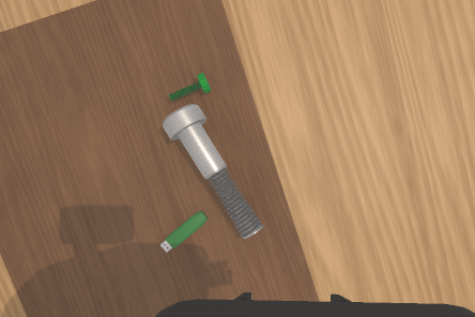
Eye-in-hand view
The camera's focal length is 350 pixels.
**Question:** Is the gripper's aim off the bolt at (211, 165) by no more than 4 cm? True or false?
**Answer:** False

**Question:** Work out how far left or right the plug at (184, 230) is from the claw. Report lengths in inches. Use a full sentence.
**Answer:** The lateral move that lines the hand up with the plug at (184, 230) is 3.0 in to the left.

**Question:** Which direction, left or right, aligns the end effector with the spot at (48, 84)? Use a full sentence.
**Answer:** To center on the spot at (48, 84), the arm must translate left.

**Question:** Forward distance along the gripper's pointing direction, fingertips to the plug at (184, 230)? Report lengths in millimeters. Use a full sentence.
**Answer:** In the gripper's forward direction, the gap from the tips to the plug at (184, 230) measures 142 mm.

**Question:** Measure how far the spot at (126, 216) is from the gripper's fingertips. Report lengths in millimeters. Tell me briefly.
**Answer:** The spot at (126, 216) sits 193 mm from the gripper's fingertips.

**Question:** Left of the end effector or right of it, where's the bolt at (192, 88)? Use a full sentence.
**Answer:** Relative to the gripper, the bolt at (192, 88) is on the left.

